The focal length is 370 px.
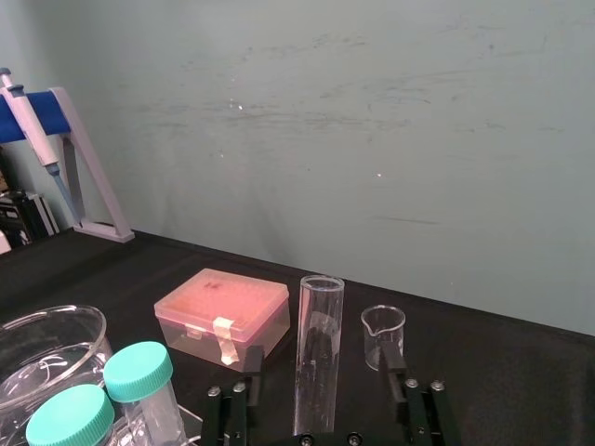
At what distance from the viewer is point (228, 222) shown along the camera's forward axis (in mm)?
1003

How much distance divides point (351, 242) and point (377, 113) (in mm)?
282

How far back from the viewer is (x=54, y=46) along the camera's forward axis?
109.4 centimetres

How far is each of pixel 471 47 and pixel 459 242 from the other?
0.33m

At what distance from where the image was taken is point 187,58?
0.84m

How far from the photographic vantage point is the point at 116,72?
0.99 meters

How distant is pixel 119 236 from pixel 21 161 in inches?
49.08

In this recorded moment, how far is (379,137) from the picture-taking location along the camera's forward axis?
0.68 meters

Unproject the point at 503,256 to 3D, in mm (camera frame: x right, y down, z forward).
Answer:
(360, 50, 648)

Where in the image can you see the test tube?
(317, 367)

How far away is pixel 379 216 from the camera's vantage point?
0.75m

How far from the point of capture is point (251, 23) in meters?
0.72

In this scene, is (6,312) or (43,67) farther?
(43,67)

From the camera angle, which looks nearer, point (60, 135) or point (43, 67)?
point (60, 135)

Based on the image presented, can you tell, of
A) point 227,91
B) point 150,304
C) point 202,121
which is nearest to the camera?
point 150,304

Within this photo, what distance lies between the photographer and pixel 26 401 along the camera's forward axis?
19.4 centimetres

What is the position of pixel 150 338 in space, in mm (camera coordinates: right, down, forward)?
(-173, 126, 418)

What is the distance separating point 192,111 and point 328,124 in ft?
1.24
